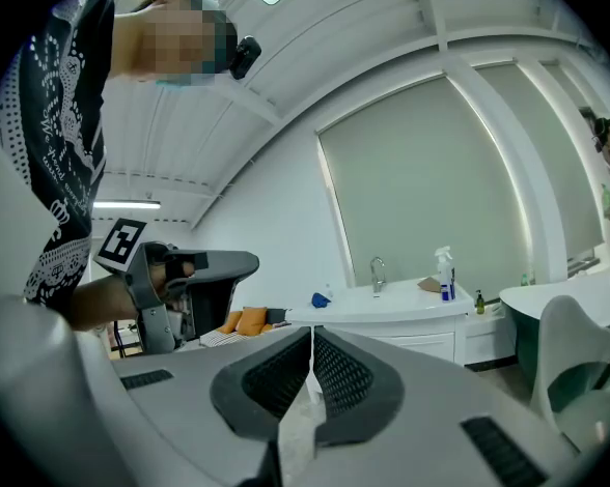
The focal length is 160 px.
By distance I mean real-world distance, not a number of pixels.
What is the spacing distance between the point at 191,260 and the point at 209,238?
3690 mm

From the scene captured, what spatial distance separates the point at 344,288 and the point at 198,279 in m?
1.27

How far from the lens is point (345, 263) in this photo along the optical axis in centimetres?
135.7

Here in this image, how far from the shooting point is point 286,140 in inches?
69.94

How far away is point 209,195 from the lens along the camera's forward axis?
107.50 inches

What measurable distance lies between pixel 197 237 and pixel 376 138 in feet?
14.67

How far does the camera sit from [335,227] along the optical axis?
1.38 m

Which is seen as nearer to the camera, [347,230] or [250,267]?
[250,267]

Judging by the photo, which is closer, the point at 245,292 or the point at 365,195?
the point at 365,195

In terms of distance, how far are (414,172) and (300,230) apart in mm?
1194

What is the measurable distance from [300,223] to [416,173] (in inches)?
46.41

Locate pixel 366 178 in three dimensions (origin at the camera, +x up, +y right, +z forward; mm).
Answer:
(615, 573, 1336)

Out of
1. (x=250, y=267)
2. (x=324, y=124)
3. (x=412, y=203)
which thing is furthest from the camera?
(x=324, y=124)

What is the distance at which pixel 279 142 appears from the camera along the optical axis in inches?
73.19

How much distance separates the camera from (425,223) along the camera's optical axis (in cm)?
103.8

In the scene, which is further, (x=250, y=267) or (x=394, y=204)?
(x=394, y=204)

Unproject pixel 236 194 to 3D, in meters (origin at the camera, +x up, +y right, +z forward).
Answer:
(0.842, -1.176, 2.482)

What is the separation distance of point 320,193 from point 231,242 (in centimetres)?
180.9

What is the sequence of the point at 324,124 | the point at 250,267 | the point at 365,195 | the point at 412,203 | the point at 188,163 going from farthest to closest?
1. the point at 188,163
2. the point at 324,124
3. the point at 365,195
4. the point at 412,203
5. the point at 250,267

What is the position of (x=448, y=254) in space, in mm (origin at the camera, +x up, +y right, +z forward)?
(-41, 611, 510)

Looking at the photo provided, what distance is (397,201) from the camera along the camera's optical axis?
1.17 m

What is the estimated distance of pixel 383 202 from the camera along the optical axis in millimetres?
1246

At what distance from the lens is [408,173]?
111.1 centimetres
